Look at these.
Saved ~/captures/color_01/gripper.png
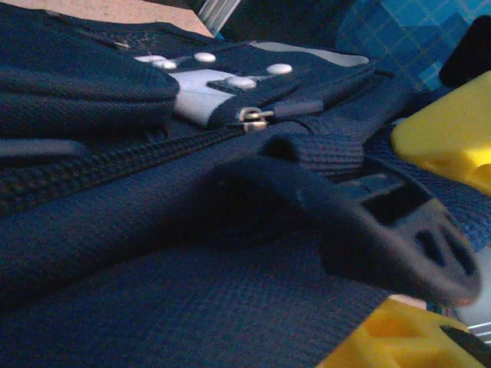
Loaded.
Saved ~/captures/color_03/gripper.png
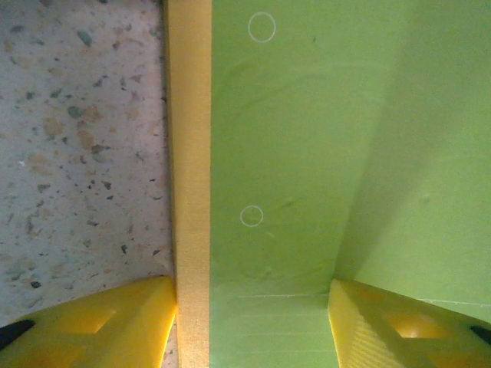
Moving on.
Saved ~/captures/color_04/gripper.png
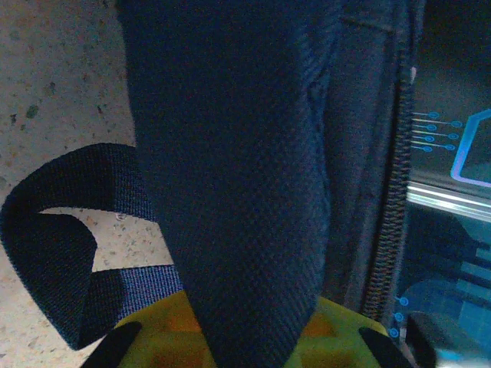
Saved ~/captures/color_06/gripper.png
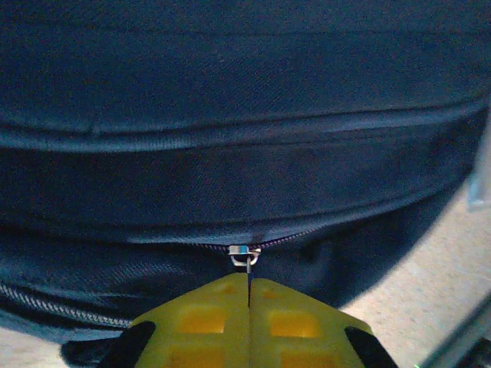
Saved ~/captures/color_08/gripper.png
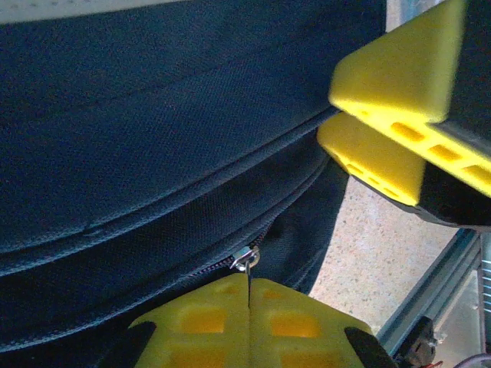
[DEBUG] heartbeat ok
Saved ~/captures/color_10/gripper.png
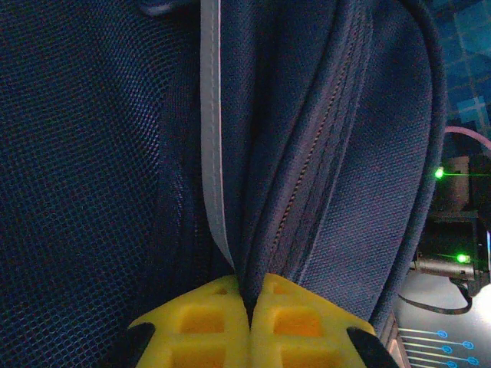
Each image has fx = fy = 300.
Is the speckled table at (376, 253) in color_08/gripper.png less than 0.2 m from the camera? No
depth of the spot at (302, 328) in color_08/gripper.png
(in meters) 0.071 m
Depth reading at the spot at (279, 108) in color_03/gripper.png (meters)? 0.073 m
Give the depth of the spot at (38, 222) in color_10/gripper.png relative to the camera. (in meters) 0.092 m
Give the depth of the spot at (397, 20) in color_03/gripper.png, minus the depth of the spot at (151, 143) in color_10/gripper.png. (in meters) -0.036 m
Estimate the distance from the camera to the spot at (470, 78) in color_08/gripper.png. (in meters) 0.072 m
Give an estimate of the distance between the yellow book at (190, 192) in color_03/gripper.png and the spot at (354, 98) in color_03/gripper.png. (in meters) 0.048 m
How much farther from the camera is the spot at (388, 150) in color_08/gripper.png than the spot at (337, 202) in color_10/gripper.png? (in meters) 0.055 m
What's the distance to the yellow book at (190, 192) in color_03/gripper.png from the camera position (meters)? 0.078 m
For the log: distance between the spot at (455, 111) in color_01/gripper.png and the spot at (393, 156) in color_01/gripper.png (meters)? 0.024 m
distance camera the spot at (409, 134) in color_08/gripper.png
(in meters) 0.090 m
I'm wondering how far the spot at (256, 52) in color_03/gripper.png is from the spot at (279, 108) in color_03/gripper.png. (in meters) 0.014 m
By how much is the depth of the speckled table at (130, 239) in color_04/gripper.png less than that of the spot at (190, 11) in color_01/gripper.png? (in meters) 0.399 m
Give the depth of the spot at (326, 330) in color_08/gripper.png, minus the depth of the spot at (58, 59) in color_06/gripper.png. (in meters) -0.050 m
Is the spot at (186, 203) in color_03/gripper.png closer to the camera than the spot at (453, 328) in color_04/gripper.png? Yes
